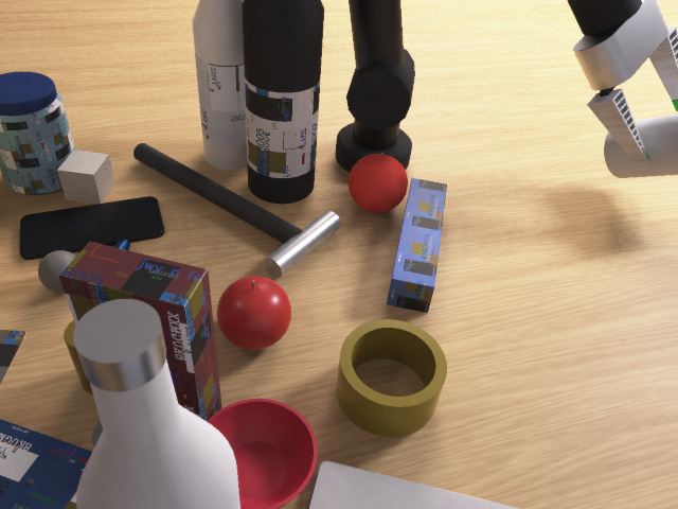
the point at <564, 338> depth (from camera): 62.7 cm
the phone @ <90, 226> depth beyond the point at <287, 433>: 18.2 cm
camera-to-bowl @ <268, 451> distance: 50.3 cm
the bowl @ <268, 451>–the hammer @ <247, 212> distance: 30.2 cm
